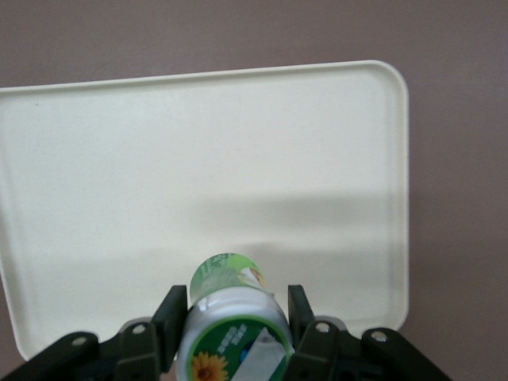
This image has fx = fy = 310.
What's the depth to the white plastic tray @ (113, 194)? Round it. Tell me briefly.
Depth: 29 centimeters.
